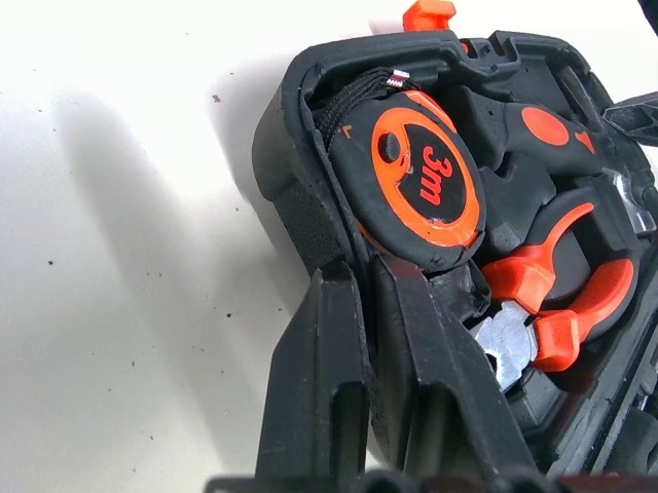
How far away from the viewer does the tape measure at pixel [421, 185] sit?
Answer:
11.3 cm
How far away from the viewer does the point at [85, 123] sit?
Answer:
10.4 cm
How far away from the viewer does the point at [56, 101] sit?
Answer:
10.2 cm
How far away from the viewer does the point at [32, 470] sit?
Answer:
7.9 cm
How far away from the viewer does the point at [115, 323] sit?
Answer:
9.6 cm
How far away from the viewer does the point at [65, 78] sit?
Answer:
10.5 cm
